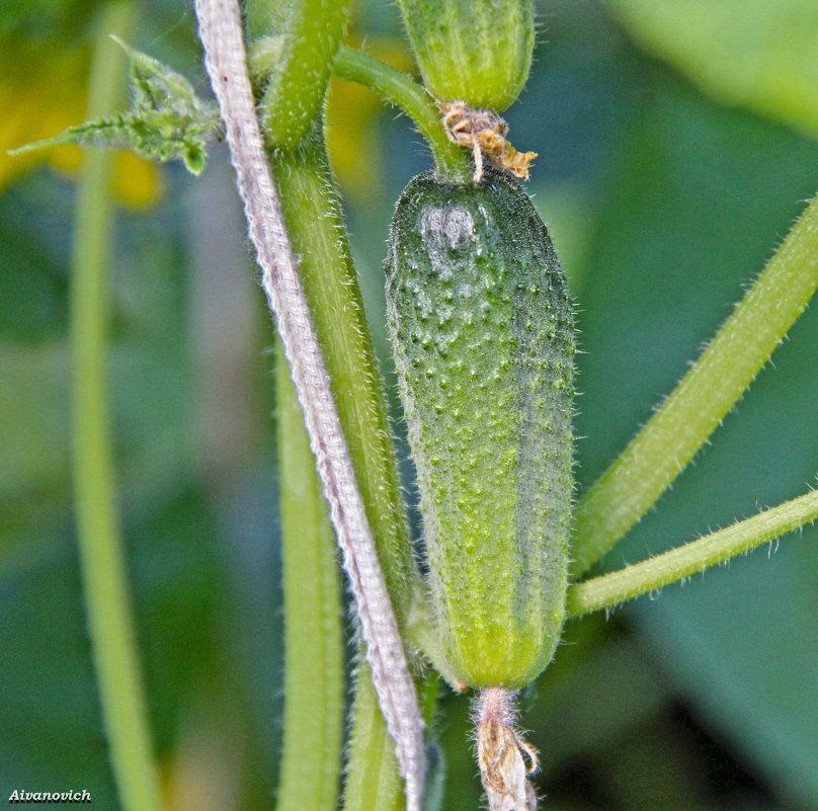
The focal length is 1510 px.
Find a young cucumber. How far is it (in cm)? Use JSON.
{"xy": [484, 416], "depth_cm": 24.7}
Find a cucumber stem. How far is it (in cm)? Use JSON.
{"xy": [410, 105], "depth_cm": 24.8}
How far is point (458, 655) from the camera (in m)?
0.251
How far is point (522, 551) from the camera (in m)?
0.249
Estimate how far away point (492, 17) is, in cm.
24.2
